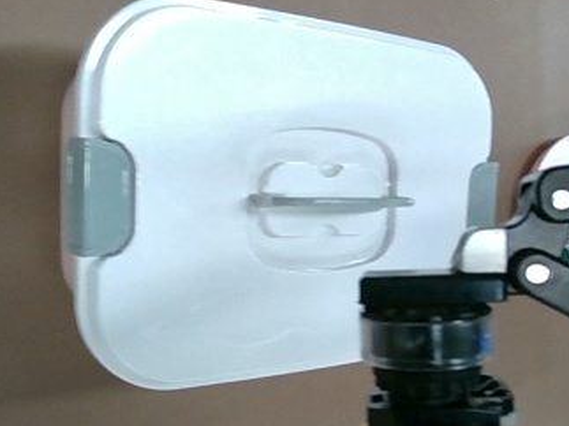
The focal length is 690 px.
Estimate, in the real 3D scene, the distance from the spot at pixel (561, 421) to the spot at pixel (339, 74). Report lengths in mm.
655

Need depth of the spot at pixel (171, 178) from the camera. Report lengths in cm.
41

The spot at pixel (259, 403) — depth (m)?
0.64

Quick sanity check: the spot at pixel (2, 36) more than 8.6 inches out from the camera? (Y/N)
Y.

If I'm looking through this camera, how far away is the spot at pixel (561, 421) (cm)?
88

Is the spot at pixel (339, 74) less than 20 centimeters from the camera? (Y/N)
N.

